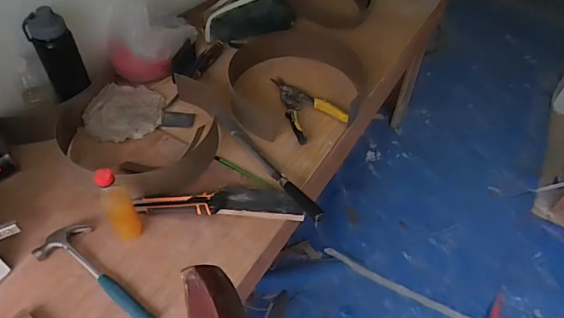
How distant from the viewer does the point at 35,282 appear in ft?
2.564

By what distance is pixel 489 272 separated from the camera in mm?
1487

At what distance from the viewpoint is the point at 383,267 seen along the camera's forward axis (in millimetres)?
1499

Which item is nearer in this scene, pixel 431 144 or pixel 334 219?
pixel 334 219

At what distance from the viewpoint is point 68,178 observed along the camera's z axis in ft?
3.007

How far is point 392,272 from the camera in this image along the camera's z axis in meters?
1.486

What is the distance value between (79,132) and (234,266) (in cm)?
48.0

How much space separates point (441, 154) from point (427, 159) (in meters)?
0.063

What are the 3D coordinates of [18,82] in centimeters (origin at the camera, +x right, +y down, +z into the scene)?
(-53.7, -15.7, 89.6)

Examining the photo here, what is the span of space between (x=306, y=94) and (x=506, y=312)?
950mm

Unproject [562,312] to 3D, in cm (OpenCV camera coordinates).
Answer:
(87.9, 48.0, 139.3)

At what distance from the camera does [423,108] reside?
206.1 centimetres

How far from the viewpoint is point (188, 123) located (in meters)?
1.049

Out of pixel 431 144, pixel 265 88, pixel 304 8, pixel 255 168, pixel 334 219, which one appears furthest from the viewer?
pixel 431 144

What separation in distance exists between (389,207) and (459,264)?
0.344m

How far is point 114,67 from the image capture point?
106.0 centimetres

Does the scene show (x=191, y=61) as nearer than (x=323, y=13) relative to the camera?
Yes

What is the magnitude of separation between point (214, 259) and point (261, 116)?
372mm

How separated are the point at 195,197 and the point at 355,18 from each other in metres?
0.818

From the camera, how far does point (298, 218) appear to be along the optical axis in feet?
2.813

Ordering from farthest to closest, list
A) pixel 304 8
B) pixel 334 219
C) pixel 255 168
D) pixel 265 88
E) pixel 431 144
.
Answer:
1. pixel 431 144
2. pixel 334 219
3. pixel 304 8
4. pixel 265 88
5. pixel 255 168

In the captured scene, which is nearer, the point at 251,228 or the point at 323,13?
the point at 251,228

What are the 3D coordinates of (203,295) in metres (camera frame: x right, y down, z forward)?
(-0.058, 0.100, 0.325)
